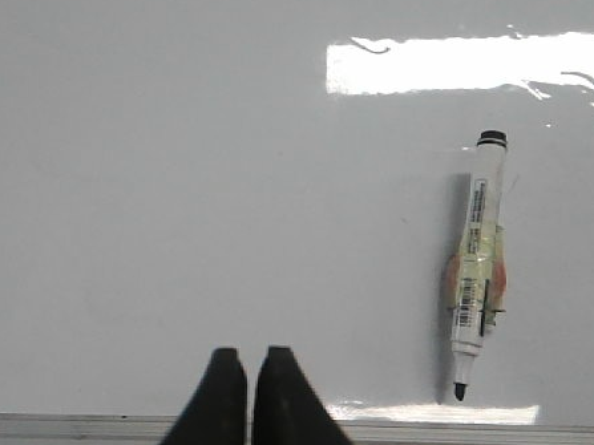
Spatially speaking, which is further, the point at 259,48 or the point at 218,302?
the point at 259,48

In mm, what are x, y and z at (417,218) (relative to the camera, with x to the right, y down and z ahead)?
(65, -2, 359)

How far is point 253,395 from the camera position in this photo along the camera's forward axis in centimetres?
28.1

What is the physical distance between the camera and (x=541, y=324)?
34.5 centimetres

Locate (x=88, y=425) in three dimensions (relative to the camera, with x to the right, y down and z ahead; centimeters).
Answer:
(-10.1, 9.9, 31.6)

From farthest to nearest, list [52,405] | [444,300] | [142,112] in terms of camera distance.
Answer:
[142,112]
[444,300]
[52,405]

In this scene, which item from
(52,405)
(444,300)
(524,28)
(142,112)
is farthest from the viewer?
(524,28)

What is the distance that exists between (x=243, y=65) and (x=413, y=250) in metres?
0.145

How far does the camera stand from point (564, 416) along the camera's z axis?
332 millimetres

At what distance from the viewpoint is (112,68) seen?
0.379 m

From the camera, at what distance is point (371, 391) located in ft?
1.081

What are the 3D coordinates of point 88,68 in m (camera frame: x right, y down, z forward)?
(-0.123, -0.091, 0.378)

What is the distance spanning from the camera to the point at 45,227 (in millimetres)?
346

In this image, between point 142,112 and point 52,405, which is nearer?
point 52,405

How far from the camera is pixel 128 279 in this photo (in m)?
0.340

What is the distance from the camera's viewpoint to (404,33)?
39.6cm

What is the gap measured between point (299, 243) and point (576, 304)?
14.4 centimetres

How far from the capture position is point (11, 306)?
1.090 ft

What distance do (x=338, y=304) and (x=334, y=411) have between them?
52 millimetres

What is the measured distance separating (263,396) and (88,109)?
30.9 cm

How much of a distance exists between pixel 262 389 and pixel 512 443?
0.862ft

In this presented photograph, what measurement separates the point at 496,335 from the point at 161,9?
10.48 inches

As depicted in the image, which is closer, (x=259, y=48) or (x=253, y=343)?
(x=253, y=343)
